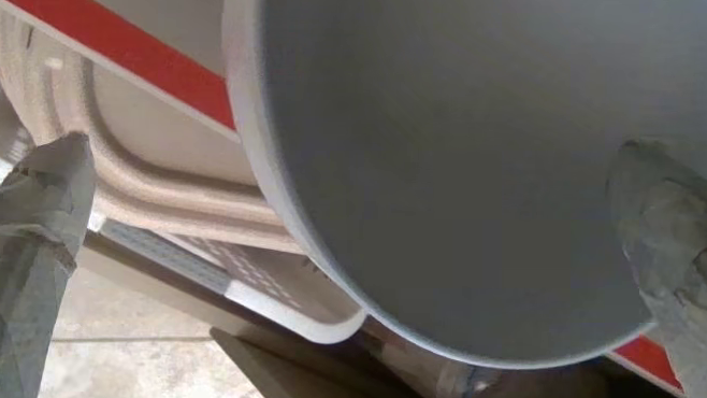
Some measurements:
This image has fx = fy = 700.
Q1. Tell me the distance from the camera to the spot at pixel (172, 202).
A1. 251 millimetres or so.

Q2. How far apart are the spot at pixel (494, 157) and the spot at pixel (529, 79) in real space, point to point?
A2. I get 19 millimetres.

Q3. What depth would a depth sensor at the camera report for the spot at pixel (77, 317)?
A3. About 619 millimetres.

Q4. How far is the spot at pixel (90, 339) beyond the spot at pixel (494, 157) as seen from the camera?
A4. It's 470 millimetres farther away.

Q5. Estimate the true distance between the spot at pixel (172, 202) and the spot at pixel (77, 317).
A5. Somewhere around 427 millimetres.

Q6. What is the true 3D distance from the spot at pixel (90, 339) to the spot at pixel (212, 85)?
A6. Best guess: 539 millimetres.

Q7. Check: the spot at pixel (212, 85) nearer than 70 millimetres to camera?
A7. nope

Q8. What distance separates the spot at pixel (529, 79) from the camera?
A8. I'd estimate 156 millimetres.

